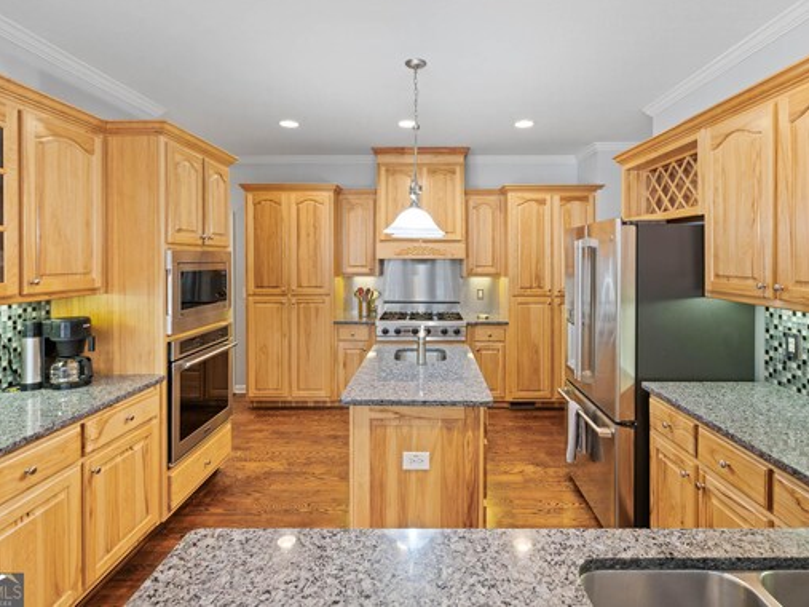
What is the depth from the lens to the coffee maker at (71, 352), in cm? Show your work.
Edges: (67, 317), (67, 389)
Physical span across the line of sight ~ 34.8 cm
Span in pixels = 389 - 317 = 72 px
Focal length ~ 480 px
Depth = focal length * physical span / span in pixels = 480 * 34.8 / 72 = 232.0 cm
